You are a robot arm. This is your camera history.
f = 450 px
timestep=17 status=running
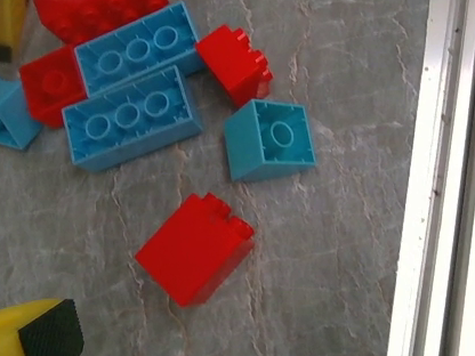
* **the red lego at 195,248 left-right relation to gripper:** Left
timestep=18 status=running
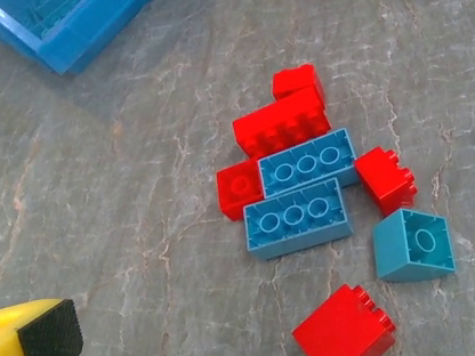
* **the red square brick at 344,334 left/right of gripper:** Right
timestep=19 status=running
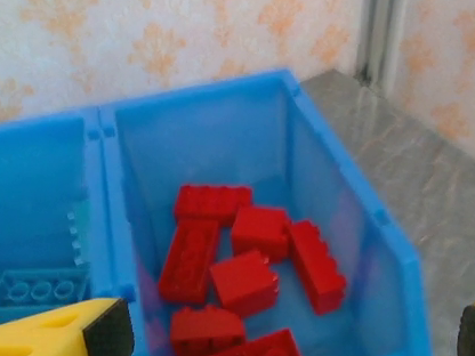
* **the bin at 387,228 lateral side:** Right
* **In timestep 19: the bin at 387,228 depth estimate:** 25.1 centimetres
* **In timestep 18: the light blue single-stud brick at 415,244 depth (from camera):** 23.9 centimetres
